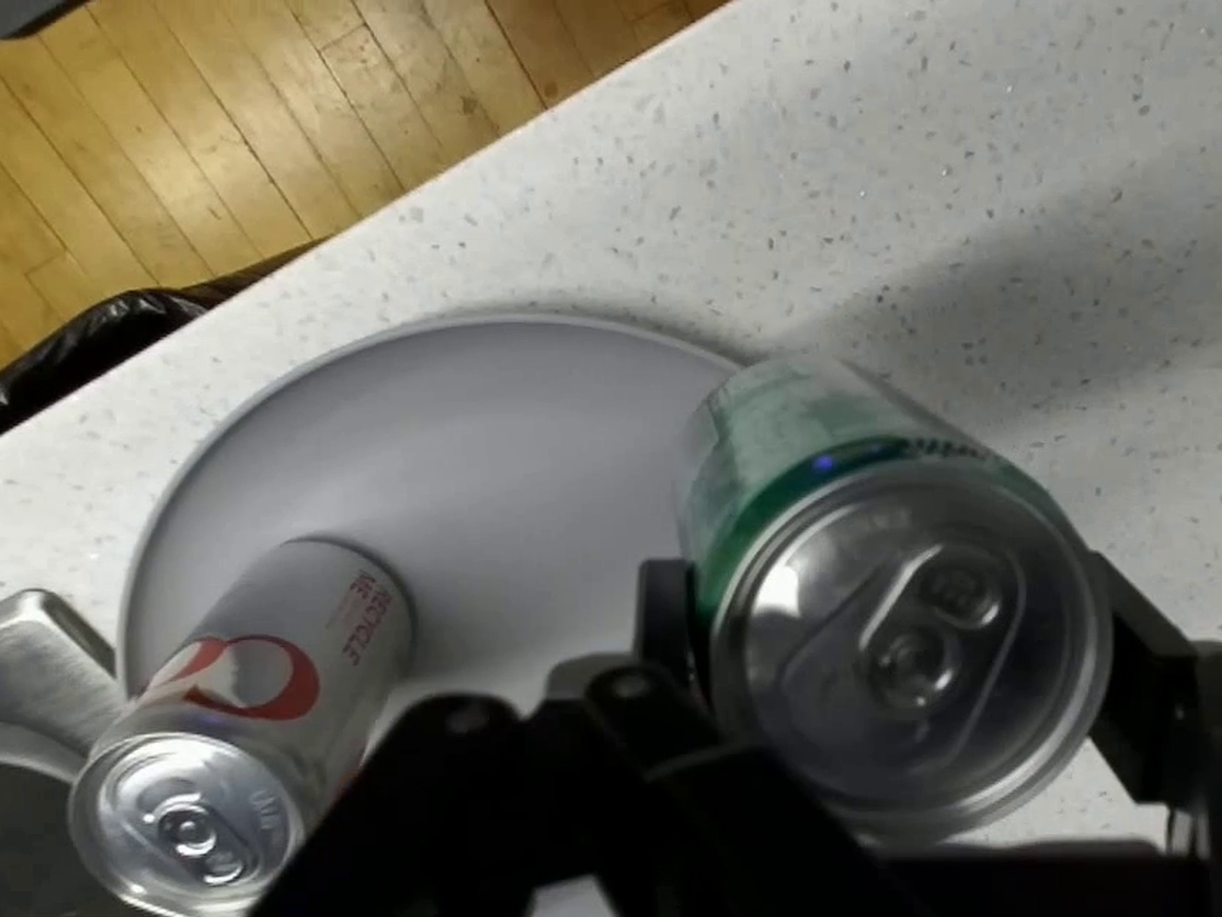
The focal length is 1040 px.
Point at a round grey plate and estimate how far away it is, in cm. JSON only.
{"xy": [460, 447], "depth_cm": 31.7}
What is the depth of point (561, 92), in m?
1.080
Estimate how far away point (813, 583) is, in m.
0.144
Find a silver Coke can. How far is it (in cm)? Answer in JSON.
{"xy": [224, 762], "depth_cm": 23.6}
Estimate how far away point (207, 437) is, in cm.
29.6
